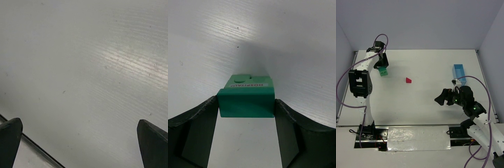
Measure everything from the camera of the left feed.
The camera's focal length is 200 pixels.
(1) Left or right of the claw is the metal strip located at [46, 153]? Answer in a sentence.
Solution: The side of the gripper that the metal strip located at [46, 153] is on is the left.
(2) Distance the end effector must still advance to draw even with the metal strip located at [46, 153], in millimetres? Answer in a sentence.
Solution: Ignoring sideways offset, the metal strip located at [46, 153] is ahead of the fingertips along the gripper's pointing direction by 69 mm.
